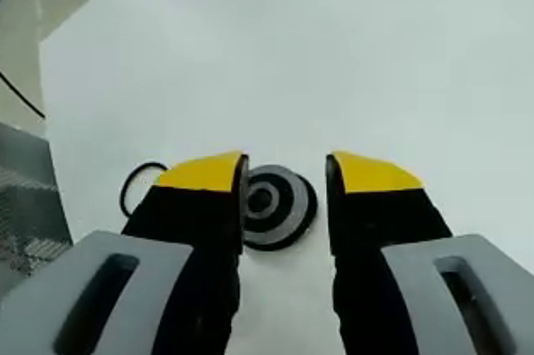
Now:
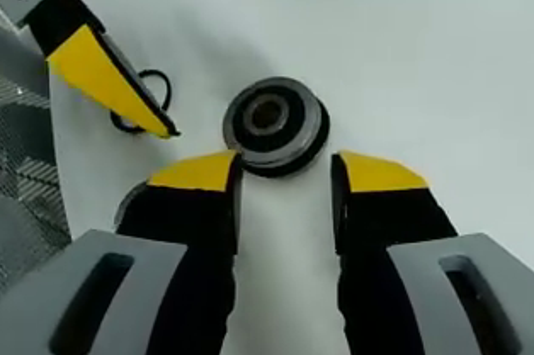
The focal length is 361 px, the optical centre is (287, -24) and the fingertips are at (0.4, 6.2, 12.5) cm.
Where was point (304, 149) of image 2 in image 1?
[296, 227]
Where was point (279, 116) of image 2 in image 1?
[271, 201]
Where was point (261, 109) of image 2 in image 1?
[255, 196]
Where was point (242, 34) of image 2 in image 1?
[227, 95]
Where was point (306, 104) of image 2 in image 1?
[294, 188]
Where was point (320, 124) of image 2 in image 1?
[308, 203]
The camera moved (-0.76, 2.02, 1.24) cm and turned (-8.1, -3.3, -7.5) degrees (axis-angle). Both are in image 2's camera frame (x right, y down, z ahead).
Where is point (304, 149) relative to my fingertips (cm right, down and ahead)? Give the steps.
Match in image 1: (296, 227)
Lens distortion: too large to triangulate
Depth by eye ≈ 12.6 cm
Right of the camera ≈ 0.7 cm
Down from the camera ≈ 6.6 cm
From the fingertips = (right, down, depth) - fingertips = (0.7, 6.6, 12.6) - (0.4, 6.2, 12.5) = (0.3, 0.4, 0.1) cm
Between the fingers? yes
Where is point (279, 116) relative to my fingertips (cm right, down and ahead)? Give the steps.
Match in image 1: (271, 201)
Lens distortion: too large to triangulate
Depth by eye ≈ 13.7 cm
Right of the camera ≈ -0.3 cm
Down from the camera ≈ 5.6 cm
From the fingertips = (right, down, depth) - fingertips = (-0.3, 5.6, 13.7) - (0.4, 6.2, 12.5) = (-0.7, -0.6, 1.2) cm
Between the fingers? maybe
